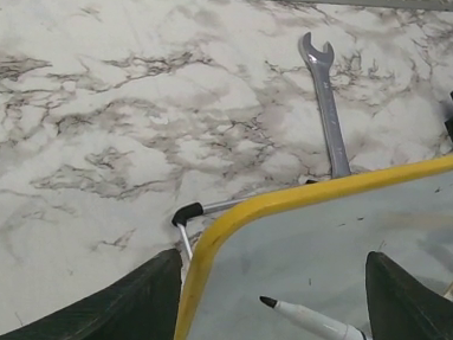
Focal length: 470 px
<question>A crop window starts centred on the image; to bring it closer to the whiteboard located at (433, 218), should it slide right or left?</question>
<answer>right</answer>
<question>If the camera focused exactly on the wrench located at (317, 61), would the marker located at (311, 321) be blurred because it lies behind the focus or in front of the focus?</question>
<answer>in front of the focus</answer>
<question>If the rule is 'grab the marker located at (311, 321) unless it is farther from the camera than the wrench located at (317, 61)', should the marker located at (311, 321) be grabbed?</question>
<answer>yes</answer>
